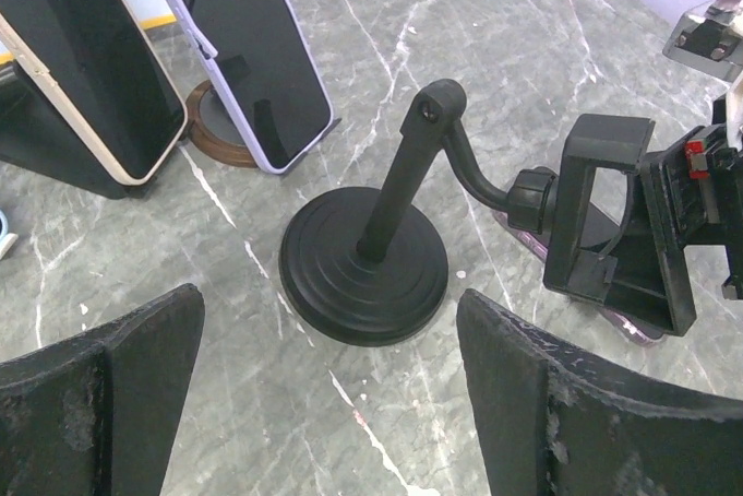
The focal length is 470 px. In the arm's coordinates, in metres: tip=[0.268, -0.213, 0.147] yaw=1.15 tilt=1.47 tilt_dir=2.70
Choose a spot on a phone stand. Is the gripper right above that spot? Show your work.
Phone stand: pixel (368, 263)
Spot straight below the gripper: (289, 404)
Gap right in the picture ≈ 0.042 m
Gap up in the picture ≈ 0.085 m
Picture right, in the arm's axes = (cos(yaw), sin(yaw)) = (cos(1.15), sin(1.15)) = (0.408, 0.913)
Picture up, in the arm's axes = (-sin(yaw), cos(yaw)) = (-0.913, 0.408)
Move = gap right · picture right + gap up · picture up = 0.042 · (0.408, 0.913) + 0.085 · (-0.913, 0.408) = (-0.060, 0.073) m
Target = tip + move = (0.268, -0.213) + (-0.060, 0.073) = (0.208, -0.140) m
Distance to move = √((-0.060)² + 0.073²) = 0.094 m
Lined up (within 0.02 m)? 0.094 ≥ 0.02, so no
